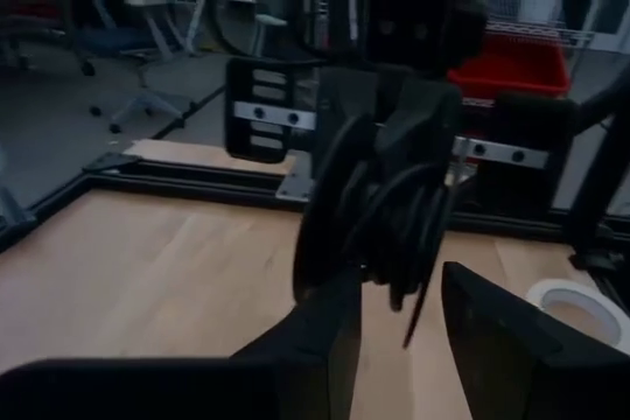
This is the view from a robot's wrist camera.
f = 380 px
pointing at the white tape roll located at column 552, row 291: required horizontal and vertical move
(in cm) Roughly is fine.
21 cm to the right; 19 cm down
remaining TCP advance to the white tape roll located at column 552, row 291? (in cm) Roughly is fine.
30 cm
